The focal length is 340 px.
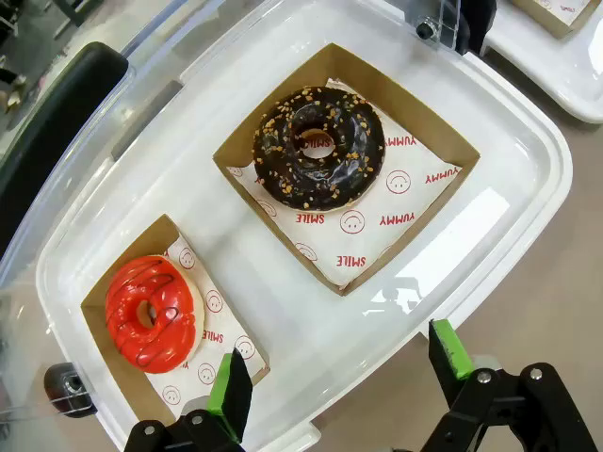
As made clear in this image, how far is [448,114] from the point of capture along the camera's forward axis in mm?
230

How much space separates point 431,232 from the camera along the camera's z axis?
0.745ft

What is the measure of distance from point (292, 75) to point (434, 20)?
11.7 centimetres

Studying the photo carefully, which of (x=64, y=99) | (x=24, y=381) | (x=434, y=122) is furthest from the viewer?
(x=24, y=381)

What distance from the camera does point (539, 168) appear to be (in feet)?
0.672

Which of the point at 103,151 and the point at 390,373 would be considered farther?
the point at 103,151

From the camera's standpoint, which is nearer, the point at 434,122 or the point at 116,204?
the point at 434,122

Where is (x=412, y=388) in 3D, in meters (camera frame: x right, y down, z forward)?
(0.082, 0.116, 0.223)

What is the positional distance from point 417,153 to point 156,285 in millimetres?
217

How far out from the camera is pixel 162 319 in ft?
0.771

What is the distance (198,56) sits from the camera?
11.27 inches

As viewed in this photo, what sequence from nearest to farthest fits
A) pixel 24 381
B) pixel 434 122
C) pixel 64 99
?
pixel 64 99 → pixel 434 122 → pixel 24 381

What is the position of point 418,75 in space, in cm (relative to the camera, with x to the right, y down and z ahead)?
(9.4, -12.3, 24.1)

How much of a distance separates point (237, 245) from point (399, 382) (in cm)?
16.0

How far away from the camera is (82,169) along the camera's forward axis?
295 millimetres

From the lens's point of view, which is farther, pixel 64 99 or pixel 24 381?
pixel 24 381

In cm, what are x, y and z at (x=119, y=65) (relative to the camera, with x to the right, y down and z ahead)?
(-4.6, -4.2, 7.1)

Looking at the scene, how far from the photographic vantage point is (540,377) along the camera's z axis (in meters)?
0.077

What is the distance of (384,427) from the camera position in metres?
0.223

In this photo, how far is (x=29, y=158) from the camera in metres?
0.071

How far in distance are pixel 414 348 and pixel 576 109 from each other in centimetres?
22.7

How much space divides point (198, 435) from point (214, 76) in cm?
29.6

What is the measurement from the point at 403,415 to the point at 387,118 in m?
0.224
